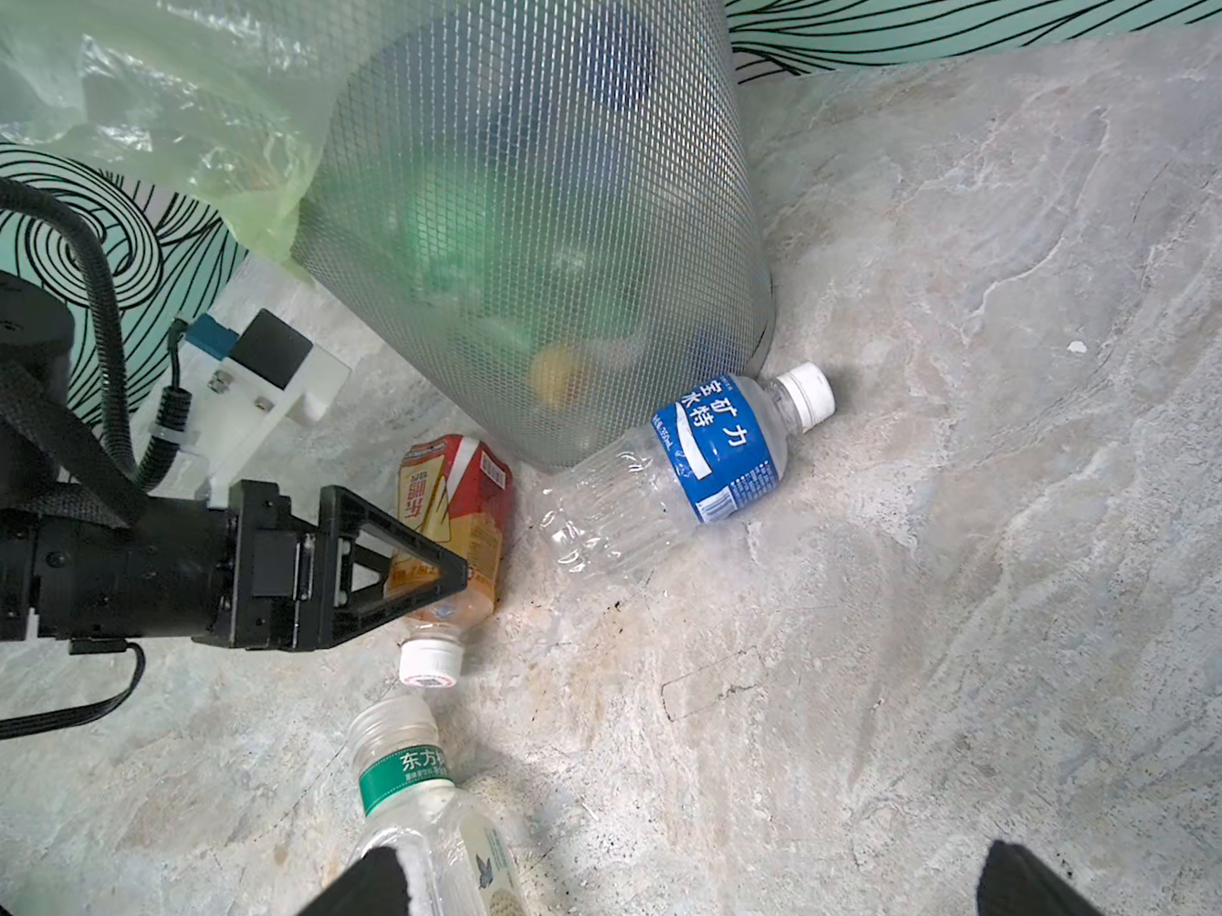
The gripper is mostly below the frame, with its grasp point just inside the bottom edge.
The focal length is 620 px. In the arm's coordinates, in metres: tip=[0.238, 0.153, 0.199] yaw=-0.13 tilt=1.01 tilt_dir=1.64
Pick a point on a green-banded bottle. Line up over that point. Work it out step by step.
Green-banded bottle: pixel (475, 895)
Going straight down, the gripper lands at: (822, 890)
Offset right in the picture ≈ -0.133 m
Offset up in the picture ≈ -0.001 m
Picture right, in the arm's axes = (cos(yaw), sin(yaw)) = (cos(-0.13), sin(-0.13)) = (0.992, -0.130)
Picture up, in the arm's axes = (-sin(yaw), cos(yaw)) = (0.130, 0.992)
Move = offset right · picture right + offset up · picture up = -0.133 · (0.992, -0.130) + (-0.001) · (0.130, 0.992) = (-0.132, 0.016) m
New position = tip + move = (0.238, 0.153) + (-0.132, 0.016) = (0.106, 0.169) m
Distance to move = √((-0.132)² + 0.016²) = 0.133 m
Lined up before moving (within 0.02 m)? 0.133 ≥ 0.02, so no
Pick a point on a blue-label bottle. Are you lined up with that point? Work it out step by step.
Blue-label bottle: pixel (713, 452)
Going straight down, the gripper lands at: (822, 890)
Offset right in the picture ≈ -0.026 m
Offset up in the picture ≈ 0.173 m
Picture right, in the arm's axes = (cos(yaw), sin(yaw)) = (cos(-0.13), sin(-0.13)) = (0.992, -0.130)
Picture up, in the arm's axes = (-sin(yaw), cos(yaw)) = (0.130, 0.992)
Move = offset right · picture right + offset up · picture up = -0.026 · (0.992, -0.130) + 0.173 · (0.130, 0.992) = (-0.003, 0.175) m
New position = tip + move = (0.238, 0.153) + (-0.003, 0.175) = (0.235, 0.328) m
Distance to move = √((-0.003)² + 0.175²) = 0.175 m
Lined up (within 0.02 m)? 0.175 ≥ 0.02, so no
